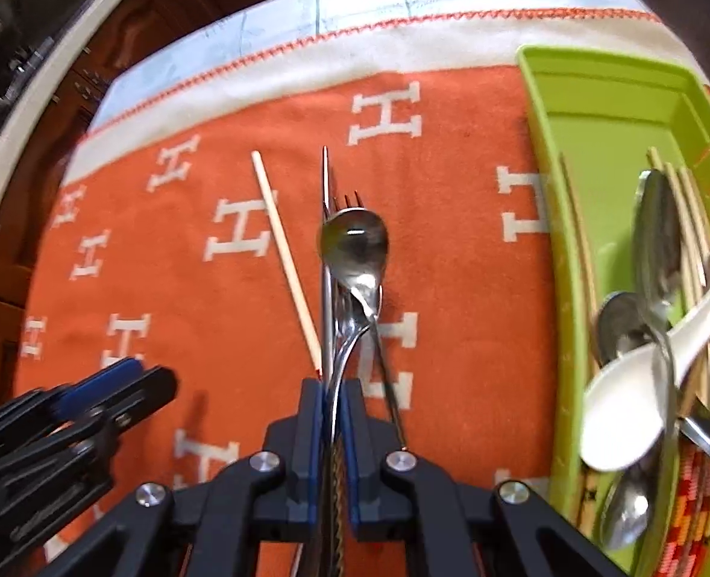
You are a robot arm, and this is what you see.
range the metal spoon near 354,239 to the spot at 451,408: 85 millimetres
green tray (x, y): 598,77
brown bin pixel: Not found
